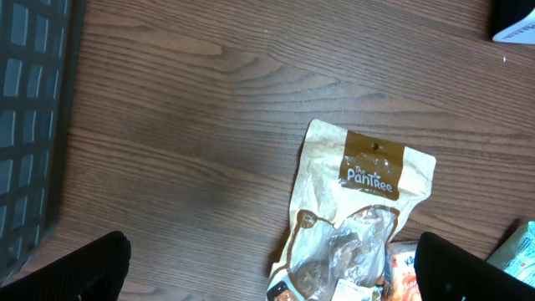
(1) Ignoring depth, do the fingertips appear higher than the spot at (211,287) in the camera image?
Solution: Yes.
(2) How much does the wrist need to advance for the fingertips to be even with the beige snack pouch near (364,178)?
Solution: 6.9 inches.
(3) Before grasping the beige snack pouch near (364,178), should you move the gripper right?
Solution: Yes.
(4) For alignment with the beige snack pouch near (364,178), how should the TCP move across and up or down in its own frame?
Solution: Right by 4.0 inches; down by 3.1 inches.
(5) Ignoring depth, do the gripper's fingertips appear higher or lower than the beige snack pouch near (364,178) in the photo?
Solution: Lower.
